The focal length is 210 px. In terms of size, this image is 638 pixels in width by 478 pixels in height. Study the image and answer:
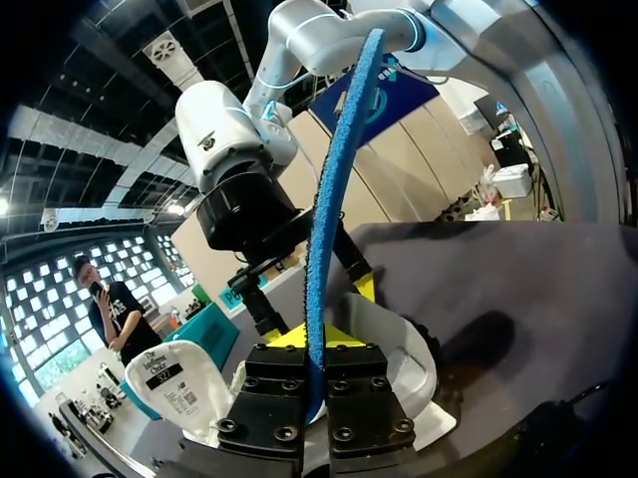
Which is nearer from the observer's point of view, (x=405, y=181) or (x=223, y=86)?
(x=223, y=86)

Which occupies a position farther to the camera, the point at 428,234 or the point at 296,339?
the point at 428,234

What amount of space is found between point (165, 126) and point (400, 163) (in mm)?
5027

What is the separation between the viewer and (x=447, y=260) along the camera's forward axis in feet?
0.925

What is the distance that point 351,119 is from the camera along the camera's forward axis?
0.063m

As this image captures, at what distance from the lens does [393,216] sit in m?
2.152

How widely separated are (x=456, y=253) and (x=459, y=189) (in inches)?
98.66

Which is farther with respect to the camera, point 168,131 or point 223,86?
point 168,131

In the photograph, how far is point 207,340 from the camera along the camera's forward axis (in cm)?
46.9

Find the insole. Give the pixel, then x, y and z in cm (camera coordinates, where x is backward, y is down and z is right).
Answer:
(333, 179), at (-7.0, -2.2, 0.6)

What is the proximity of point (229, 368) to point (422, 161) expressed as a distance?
2.486 meters

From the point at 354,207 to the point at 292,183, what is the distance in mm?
674

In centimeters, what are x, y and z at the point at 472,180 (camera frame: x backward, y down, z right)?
(-205.7, -80.7, 196.7)

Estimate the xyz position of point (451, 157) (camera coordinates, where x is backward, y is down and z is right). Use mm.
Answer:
(-2034, -1054, 1634)

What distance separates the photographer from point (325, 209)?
0.239 feet

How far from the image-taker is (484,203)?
1642 mm

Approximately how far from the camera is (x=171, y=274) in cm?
586.9

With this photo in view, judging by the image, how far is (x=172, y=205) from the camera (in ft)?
19.995
